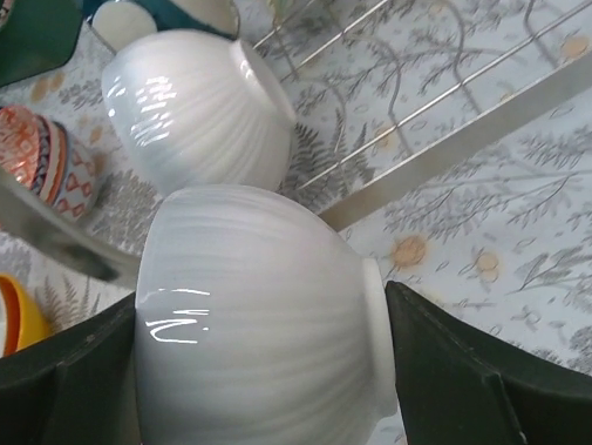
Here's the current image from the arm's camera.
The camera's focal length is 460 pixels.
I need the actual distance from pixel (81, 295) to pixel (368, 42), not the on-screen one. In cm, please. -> about 34.2 cm
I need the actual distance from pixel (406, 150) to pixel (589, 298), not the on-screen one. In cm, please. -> about 13.2 cm
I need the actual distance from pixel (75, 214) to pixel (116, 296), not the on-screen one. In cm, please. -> about 8.8 cm
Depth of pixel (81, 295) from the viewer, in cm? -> about 43.5 cm
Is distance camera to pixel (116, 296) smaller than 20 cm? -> no
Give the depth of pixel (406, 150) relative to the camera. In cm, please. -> about 30.0 cm
